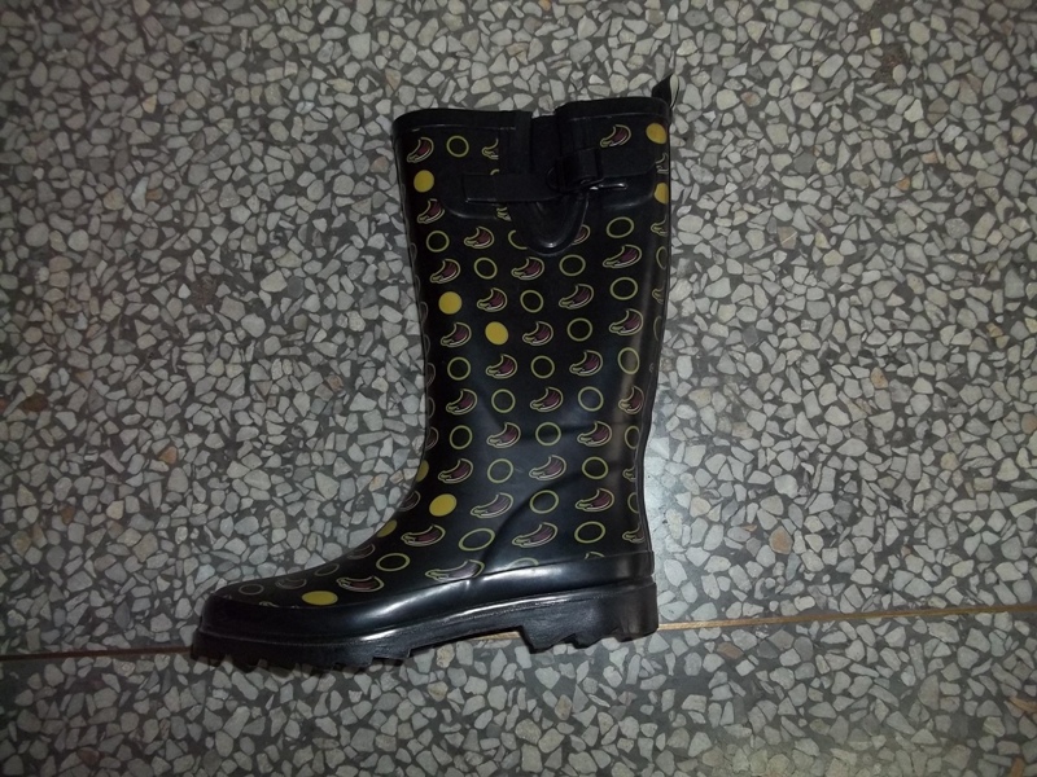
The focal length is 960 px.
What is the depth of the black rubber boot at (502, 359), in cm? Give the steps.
Endpoints: (413, 110), (413, 652)
True size ≈ 34.3 cm
Size in the image = 652 - 110 = 542 px
Depth = focal length · true size / size in the image = 960 · 34.3 / 542 = 60.8 cm
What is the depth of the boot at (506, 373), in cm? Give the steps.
Endpoints: (422, 110), (422, 649)
True size ≈ 34.1 cm
Size in the image = 649 - 110 = 539 px
Depth = focal length · true size / size in the image = 960 · 34.1 / 539 = 60.7 cm
